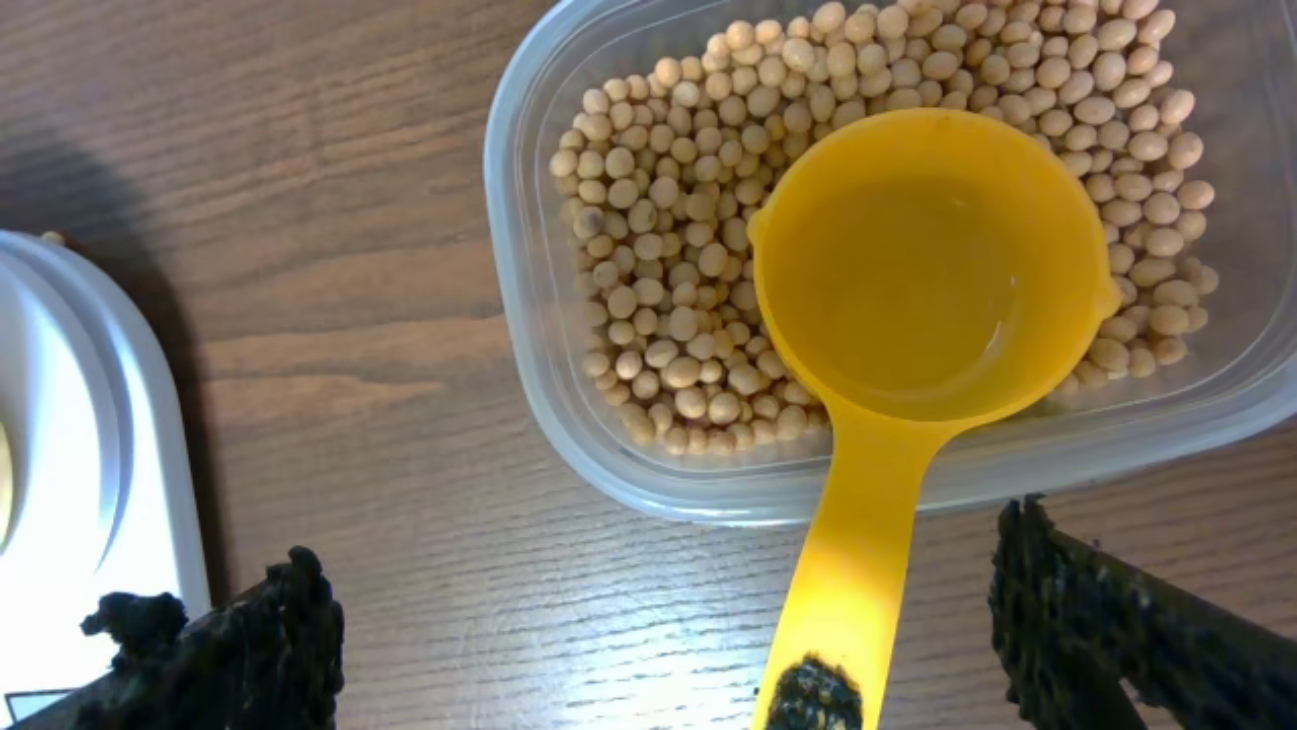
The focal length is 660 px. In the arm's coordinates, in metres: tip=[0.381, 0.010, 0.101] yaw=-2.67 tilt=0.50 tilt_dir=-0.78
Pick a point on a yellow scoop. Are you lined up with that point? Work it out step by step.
Yellow scoop: at (939, 293)
Spot straight below the gripper: (678, 532)
Error right in the image ≈ 0.057 m
Error up in the image ≈ 0.052 m
Image right, in the arm's axes = (cos(yaw), sin(yaw)) = (cos(-2.67), sin(-2.67)) = (-0.891, -0.454)
Image up, in the arm's axes = (-sin(yaw), cos(yaw)) = (0.454, -0.891)
Move = error right · image right + error up · image up = 0.057 · (-0.891, -0.454) + 0.052 · (0.454, -0.891) = (-0.027, -0.072) m
New position = tip + move = (0.381, 0.010) + (-0.027, -0.072) = (0.354, -0.062) m
Length of the move = √((-0.027)² + (-0.072)²) = 0.077 m
Lined up (within 0.02 m)? 0.077 ≥ 0.02, so no
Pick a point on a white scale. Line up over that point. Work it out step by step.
White scale: at (106, 538)
Spot straight below the gripper: (678, 532)
Error right in the image ≈ -0.191 m
Error up in the image ≈ -0.020 m
Image right, in the arm's axes = (cos(yaw), sin(yaw)) = (cos(-2.67), sin(-2.67)) = (-0.891, -0.454)
Image up, in the arm's axes = (-sin(yaw), cos(yaw)) = (0.454, -0.891)
Move = error right · image right + error up · image up = -0.191 · (-0.891, -0.454) + (-0.020) · (0.454, -0.891) = (0.161, 0.105) m
New position = tip + move = (0.381, 0.010) + (0.161, 0.105) = (0.542, 0.115) m
Length of the move = √(0.161² + 0.105²) = 0.192 m
Already lined up (within 0.02 m)? 0.192 ≥ 0.02, so no
